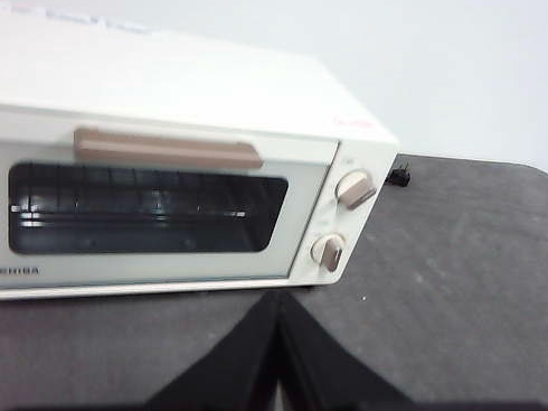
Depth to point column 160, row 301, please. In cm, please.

50.3 centimeters

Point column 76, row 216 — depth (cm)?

42.1 centimeters

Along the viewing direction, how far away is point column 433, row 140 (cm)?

100.1 centimeters

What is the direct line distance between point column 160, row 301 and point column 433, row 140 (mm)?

693 millimeters

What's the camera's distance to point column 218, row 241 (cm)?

48.2 centimeters

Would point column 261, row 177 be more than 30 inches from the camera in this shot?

nope

